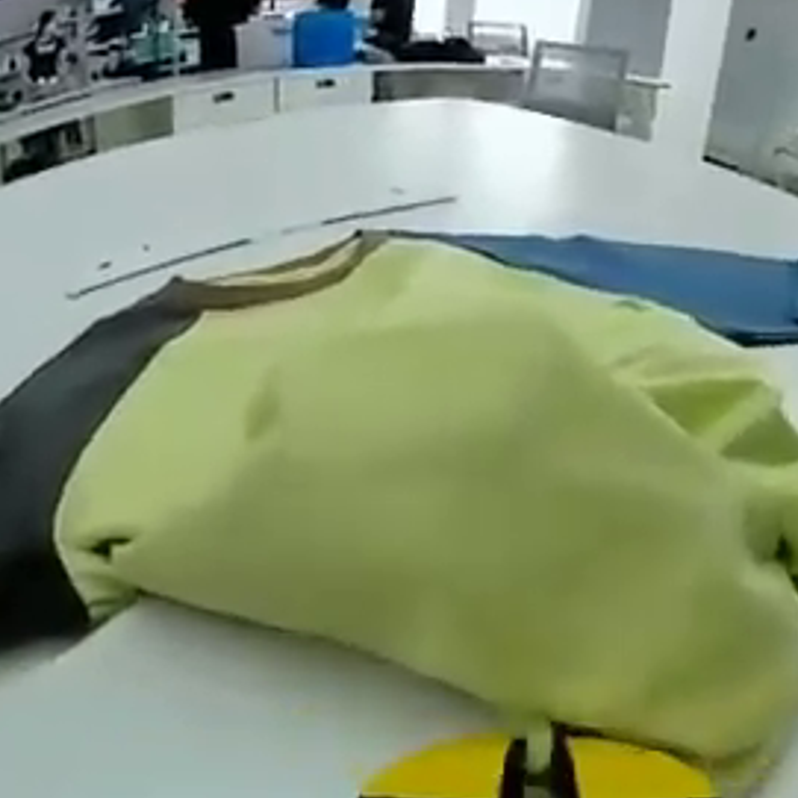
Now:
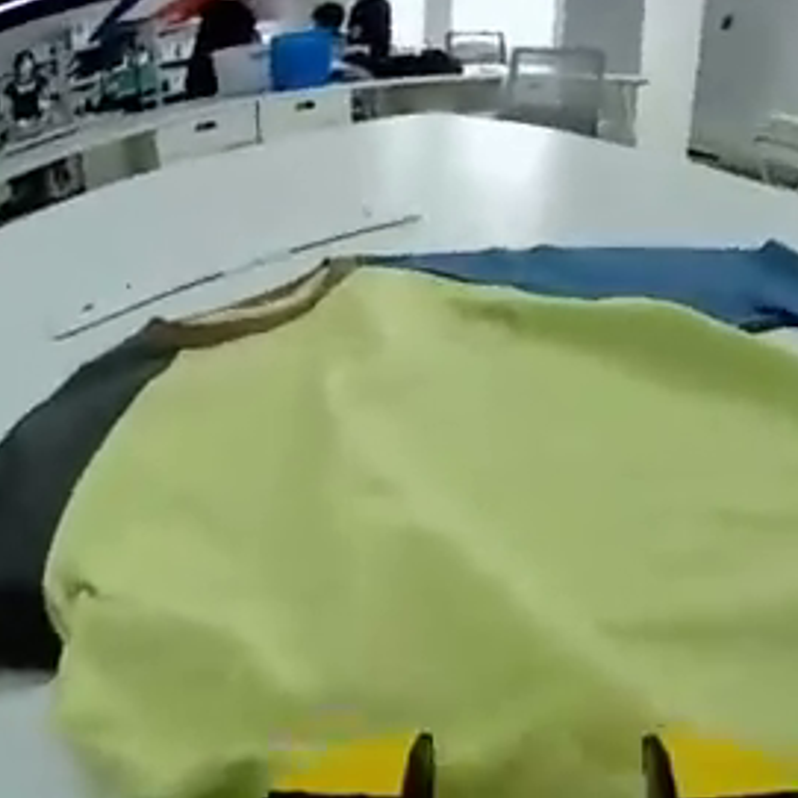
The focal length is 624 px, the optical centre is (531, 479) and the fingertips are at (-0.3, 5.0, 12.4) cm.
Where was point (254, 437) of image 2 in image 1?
[284, 407]
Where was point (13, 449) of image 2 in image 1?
[19, 404]
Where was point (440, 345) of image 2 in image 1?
[478, 327]
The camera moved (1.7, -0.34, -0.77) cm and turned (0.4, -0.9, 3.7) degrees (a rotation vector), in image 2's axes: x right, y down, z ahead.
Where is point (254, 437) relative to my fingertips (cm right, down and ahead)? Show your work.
Match in image 1: (284, 407)
Lens distortion: too large to triangulate
Depth by eye ≈ 21.7 cm
Right of the camera ≈ -10.4 cm
Down from the camera ≈ -1.6 cm
From the fingertips = (right, down, depth) − fingertips = (-10.4, -1.6, 21.7) − (-0.3, 5.0, 12.4) = (-10.1, -6.6, 9.3) cm
Between the fingers? no
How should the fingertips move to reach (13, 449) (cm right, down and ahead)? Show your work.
Match in image 1: (19, 404)
Lens distortion: too large to triangulate
Depth by eye ≈ 20.4 cm
Right of the camera ≈ -22.9 cm
Down from the camera ≈ -1.3 cm
From the fingertips = (right, down, depth) − fingertips = (-22.9, -1.3, 20.4) − (-0.3, 5.0, 12.4) = (-22.6, -6.3, 8.0) cm
Between the fingers? no
